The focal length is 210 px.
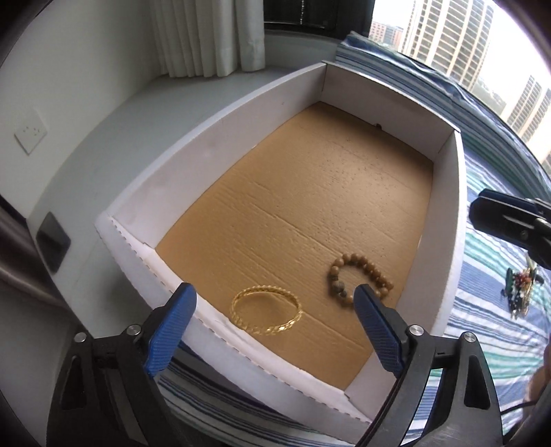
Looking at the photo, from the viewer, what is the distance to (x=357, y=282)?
0.208m

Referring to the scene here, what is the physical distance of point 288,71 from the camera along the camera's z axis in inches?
19.06

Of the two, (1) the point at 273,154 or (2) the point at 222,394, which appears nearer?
(2) the point at 222,394

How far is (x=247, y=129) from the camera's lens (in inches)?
10.49

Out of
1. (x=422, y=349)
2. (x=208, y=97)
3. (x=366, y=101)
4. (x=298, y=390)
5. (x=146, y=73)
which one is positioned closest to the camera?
(x=422, y=349)

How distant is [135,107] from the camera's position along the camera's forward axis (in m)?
0.422

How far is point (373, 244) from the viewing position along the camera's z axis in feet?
0.750

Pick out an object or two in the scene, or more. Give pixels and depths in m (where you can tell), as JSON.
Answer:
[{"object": "striped bedspread", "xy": [499, 327]}, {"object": "white cardboard box", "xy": [214, 138], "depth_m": 0.227}, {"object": "wooden bead bracelet", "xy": [358, 277]}, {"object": "gold bangle", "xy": [266, 309]}]

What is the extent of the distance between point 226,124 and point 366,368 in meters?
0.308

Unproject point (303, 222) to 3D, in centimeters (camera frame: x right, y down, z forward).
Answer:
(3.5, -0.6, 24.1)

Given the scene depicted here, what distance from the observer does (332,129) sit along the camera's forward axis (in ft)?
1.078

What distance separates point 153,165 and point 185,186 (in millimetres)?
50

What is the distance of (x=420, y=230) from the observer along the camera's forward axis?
23.9 cm

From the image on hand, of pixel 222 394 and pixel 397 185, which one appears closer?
pixel 222 394

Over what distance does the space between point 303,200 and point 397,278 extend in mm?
148

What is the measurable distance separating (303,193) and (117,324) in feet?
0.925

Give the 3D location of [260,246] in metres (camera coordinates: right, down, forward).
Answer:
(-0.014, 0.019, 0.227)

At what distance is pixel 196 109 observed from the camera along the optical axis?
15.15 inches
